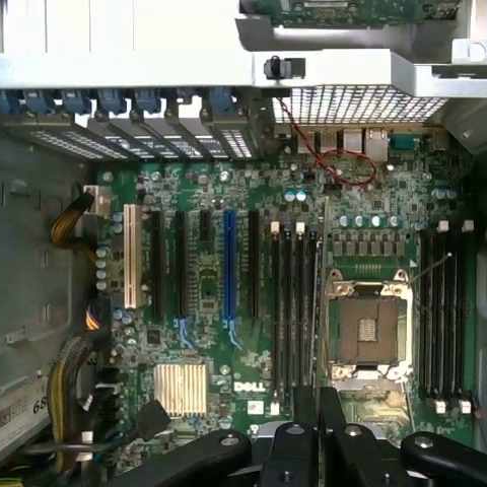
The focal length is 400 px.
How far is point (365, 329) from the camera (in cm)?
34.0
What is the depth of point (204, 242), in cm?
34.2
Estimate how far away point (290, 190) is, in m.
0.34
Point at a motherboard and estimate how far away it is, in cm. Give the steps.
Location: (256, 279)
Endpoints: (111, 312), (473, 282)
Apparent size = √((473 - 111)² + (312 - 282)²) = 363 px
Physical size ≈ 30.7 cm
Depth = focal length · physical size / apparent size = 400 · 30.7 / 363 = 33.8 cm
